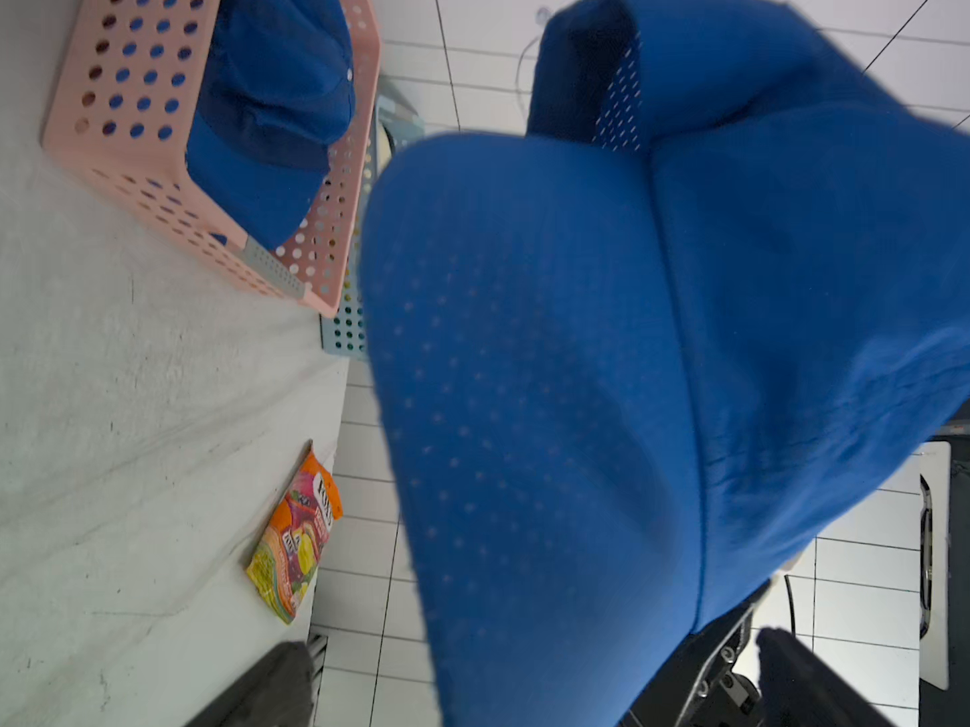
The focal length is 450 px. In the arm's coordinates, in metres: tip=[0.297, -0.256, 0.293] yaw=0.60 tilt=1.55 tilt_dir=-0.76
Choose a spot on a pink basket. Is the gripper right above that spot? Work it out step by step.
Pink basket: pixel (118, 126)
Where the gripper would land: left of the picture
Error right in the picture ≈ 0.122 m
Error up in the picture ≈ -0.184 m
Picture right, in the arm's axes = (cos(yaw), sin(yaw)) = (cos(0.60), sin(0.60)) = (0.825, 0.565)
Picture up, in the arm's axes = (-sin(yaw), cos(yaw)) = (-0.565, 0.825)
Move = error right × picture right + error up × picture up = 0.122 × (0.825, 0.565) + (-0.184) × (-0.565, 0.825) = (0.205, -0.083) m
New position = tip + move = (0.297, -0.256) + (0.205, -0.083) = (0.502, -0.339) m
Length of the move = √(0.205² + (-0.083)²) = 0.221 m
Lined up (within 0.02 m)? 0.221 ≥ 0.02, so no
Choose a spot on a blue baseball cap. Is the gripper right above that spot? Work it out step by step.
Blue baseball cap: pixel (711, 327)
Where the gripper would land: left of the picture
Error right in the picture ≈ 0.067 m
Error up in the picture ≈ -0.011 m
Picture right, in the arm's axes = (cos(yaw), sin(yaw)) = (cos(0.60), sin(0.60)) = (0.825, 0.565)
Picture up, in the arm's axes = (-sin(yaw), cos(yaw)) = (-0.565, 0.825)
Move = error right × picture right + error up × picture up = 0.067 × (0.825, 0.565) + (-0.011) × (-0.565, 0.825) = (0.061, 0.029) m
New position = tip + move = (0.297, -0.256) + (0.061, 0.029) = (0.358, -0.227) m
Length of the move = √(0.061² + 0.029²) = 0.068 m
Lined up (within 0.02 m)? 0.068 ≥ 0.02, so no
